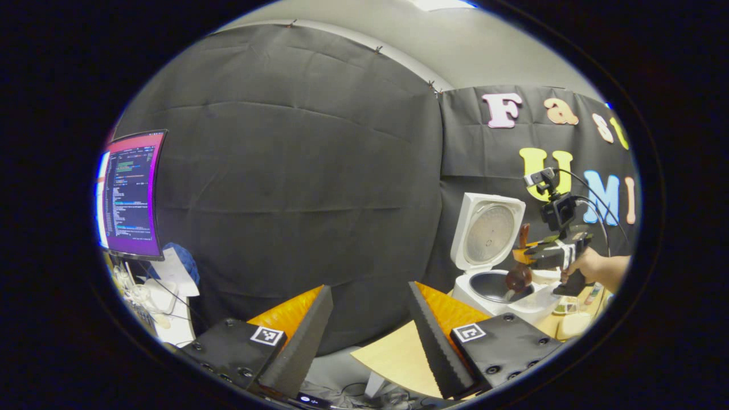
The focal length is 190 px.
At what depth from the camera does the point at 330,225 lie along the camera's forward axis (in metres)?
0.709

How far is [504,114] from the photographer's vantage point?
2.666 feet

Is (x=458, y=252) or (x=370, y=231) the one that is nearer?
(x=458, y=252)

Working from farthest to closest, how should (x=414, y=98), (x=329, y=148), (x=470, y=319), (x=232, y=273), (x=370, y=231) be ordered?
(x=414, y=98)
(x=370, y=231)
(x=329, y=148)
(x=232, y=273)
(x=470, y=319)

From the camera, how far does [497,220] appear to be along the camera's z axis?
46.8 centimetres

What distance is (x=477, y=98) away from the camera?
0.977 metres

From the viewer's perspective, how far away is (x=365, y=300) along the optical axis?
856 millimetres

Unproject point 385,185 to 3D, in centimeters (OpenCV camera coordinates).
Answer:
(10.2, -11.7, 88.4)

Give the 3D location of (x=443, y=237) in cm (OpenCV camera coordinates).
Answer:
(51.6, 23.1, 110.4)

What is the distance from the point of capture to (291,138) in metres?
0.560

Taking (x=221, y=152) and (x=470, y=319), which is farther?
(x=221, y=152)

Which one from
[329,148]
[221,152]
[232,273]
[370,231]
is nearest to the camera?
[221,152]

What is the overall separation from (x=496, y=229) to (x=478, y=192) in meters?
0.590

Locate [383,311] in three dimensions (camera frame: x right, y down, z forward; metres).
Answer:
(0.113, 0.723, 0.937)

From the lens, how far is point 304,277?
64.8 cm

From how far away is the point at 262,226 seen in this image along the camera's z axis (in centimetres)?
54.0

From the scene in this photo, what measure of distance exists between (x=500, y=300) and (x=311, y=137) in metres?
0.844

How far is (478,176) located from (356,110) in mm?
852

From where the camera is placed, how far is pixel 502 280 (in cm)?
45.7

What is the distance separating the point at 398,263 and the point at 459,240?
555mm

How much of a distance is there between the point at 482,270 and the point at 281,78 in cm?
110.3

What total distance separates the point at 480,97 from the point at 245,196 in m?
1.656

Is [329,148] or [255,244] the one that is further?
[329,148]
